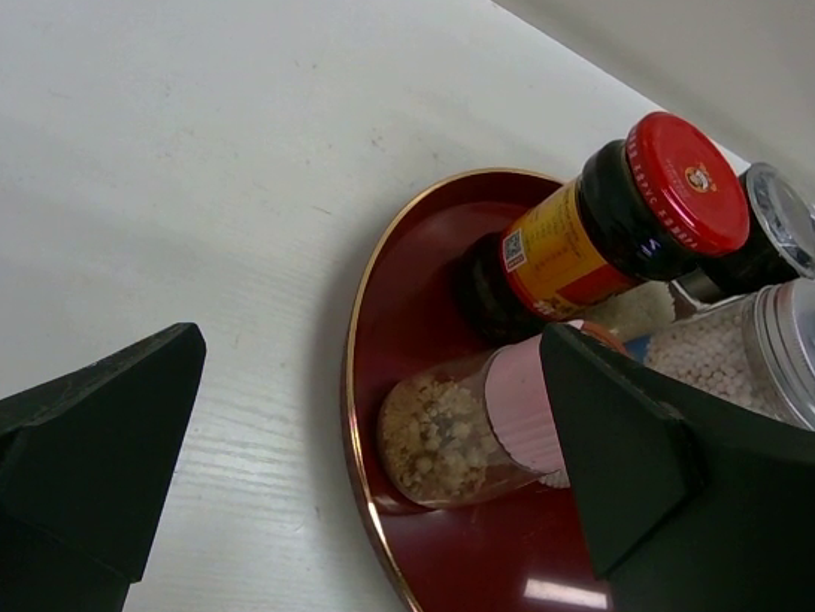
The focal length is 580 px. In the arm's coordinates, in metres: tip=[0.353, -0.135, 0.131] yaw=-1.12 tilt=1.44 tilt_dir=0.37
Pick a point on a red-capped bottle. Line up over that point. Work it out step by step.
Red-capped bottle: pixel (638, 212)
Spot straight below the gripper: (226, 440)
Gap right in the picture ~ 0.112 m
Gap up in the picture ~ 0.073 m
Picture right, in the arm's axes = (cos(yaw), sin(yaw)) = (cos(-1.12), sin(-1.12)) = (0.436, -0.900)
Picture up, in the arm's axes = (-sin(yaw), cos(yaw)) = (0.900, 0.436)
Move = gap right * picture right + gap up * picture up = 0.112 * (0.436, -0.900) + 0.073 * (0.900, 0.436) = (0.115, -0.069) m
New position = tip + move = (0.353, -0.135) + (0.115, -0.069) = (0.468, -0.204) m
Distance to move = sqrt(0.115**2 + (-0.069)**2) = 0.134 m
Lined up to begin with (within 0.02 m)? 0.134 >= 0.02, so no
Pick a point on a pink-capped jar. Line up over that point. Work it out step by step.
Pink-capped jar: pixel (473, 421)
Spot straight below the gripper: (226, 440)
Gap right in the picture ~ 0.073 m
Gap up in the picture ~ 0.001 m
Picture right, in the arm's axes = (cos(yaw), sin(yaw)) = (cos(-1.12), sin(-1.12)) = (0.436, -0.900)
Picture up, in the arm's axes = (-sin(yaw), cos(yaw)) = (0.900, 0.436)
Move = gap right * picture right + gap up * picture up = 0.073 * (0.436, -0.900) + 0.001 * (0.900, 0.436) = (0.033, -0.065) m
New position = tip + move = (0.353, -0.135) + (0.033, -0.065) = (0.386, -0.200) m
Distance to move = sqrt(0.033**2 + (-0.065)**2) = 0.073 m
Lined up to begin with (within 0.02 m)? 0.073 >= 0.02, so no
